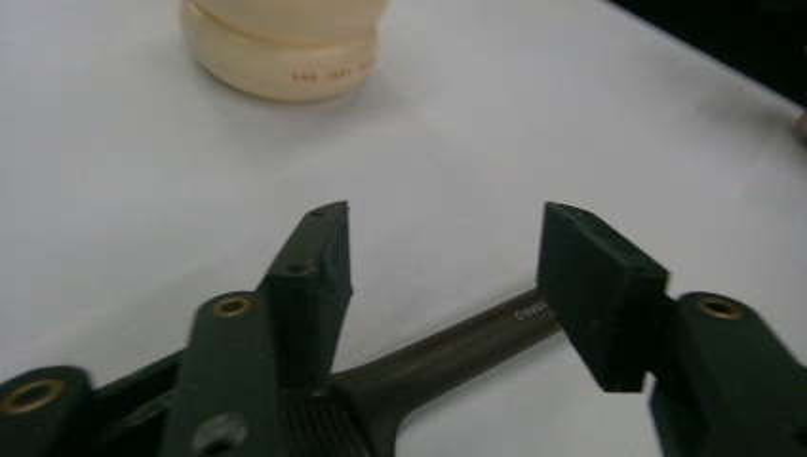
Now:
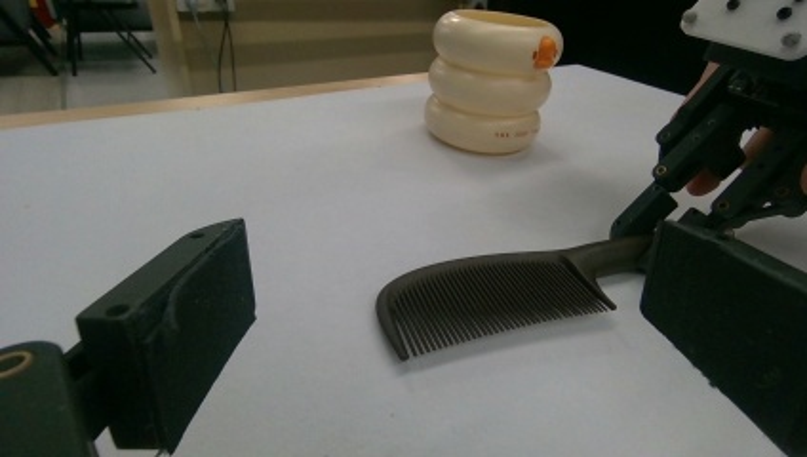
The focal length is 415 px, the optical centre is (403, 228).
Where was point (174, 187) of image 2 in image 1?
out of view
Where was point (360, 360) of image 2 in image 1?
out of view
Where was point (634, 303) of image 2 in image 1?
[457, 439]
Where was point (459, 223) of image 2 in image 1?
[195, 280]
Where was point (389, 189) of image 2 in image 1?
[72, 197]
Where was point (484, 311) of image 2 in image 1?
out of view
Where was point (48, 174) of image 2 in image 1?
out of view
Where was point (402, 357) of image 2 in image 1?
out of view
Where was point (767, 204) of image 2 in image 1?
moved
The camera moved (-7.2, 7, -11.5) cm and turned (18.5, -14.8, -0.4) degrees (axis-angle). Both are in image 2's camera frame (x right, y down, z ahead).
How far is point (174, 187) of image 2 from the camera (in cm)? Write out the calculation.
Match in image 1: out of view, so can't triangulate
Estimated depth ≈ 26.8 cm
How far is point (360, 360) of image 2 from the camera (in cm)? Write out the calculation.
Match in image 1: out of view, so can't triangulate
Estimated depth ≈ 17.0 cm
